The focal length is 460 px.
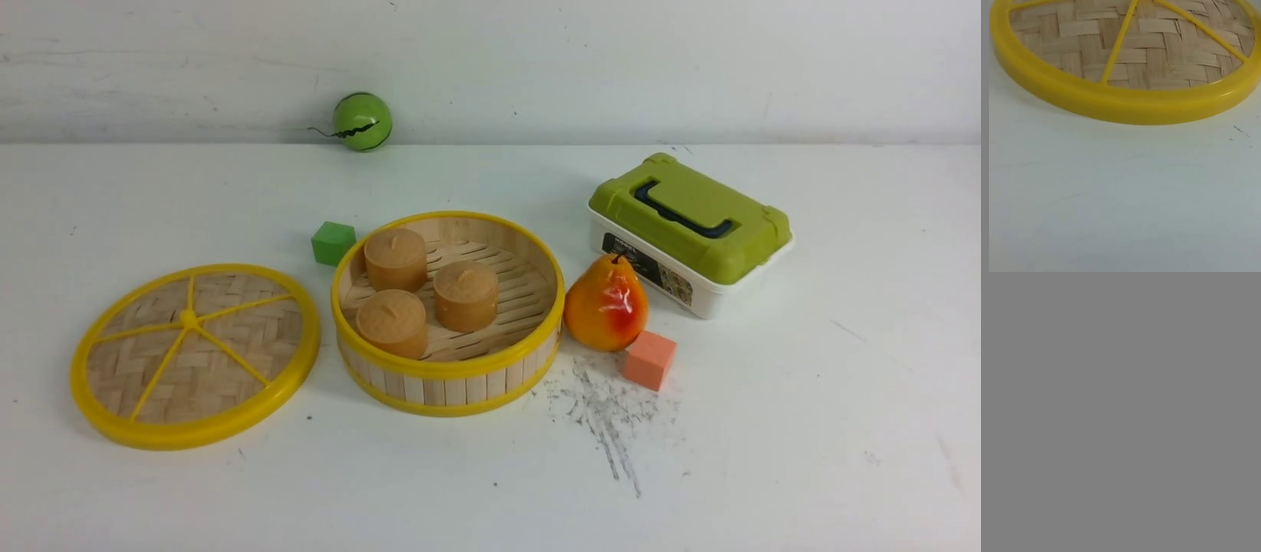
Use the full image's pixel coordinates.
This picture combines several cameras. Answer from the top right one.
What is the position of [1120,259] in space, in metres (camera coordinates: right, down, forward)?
(-0.002, 0.062, 0.231)

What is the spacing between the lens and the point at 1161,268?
0.228 m

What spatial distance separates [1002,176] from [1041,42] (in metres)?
0.111

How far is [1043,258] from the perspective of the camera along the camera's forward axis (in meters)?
0.229

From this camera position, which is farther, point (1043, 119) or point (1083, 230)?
point (1043, 119)

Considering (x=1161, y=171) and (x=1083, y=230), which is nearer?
(x=1083, y=230)

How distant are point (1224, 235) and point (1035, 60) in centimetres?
17.3

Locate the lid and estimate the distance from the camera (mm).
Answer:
[1130, 45], 331 mm

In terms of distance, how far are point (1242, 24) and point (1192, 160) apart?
152 millimetres

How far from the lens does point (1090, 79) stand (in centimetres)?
31.1

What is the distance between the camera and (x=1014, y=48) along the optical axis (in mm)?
331

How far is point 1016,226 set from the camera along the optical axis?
9.55 inches

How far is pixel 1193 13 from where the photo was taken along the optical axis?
362mm

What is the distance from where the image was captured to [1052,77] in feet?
1.023

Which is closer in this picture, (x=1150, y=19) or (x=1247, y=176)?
(x=1247, y=176)

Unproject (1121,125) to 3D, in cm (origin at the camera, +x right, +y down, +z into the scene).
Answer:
(-0.2, -0.7, 30.8)

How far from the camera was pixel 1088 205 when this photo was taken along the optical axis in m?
0.255

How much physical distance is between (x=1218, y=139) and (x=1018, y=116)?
5.16 inches
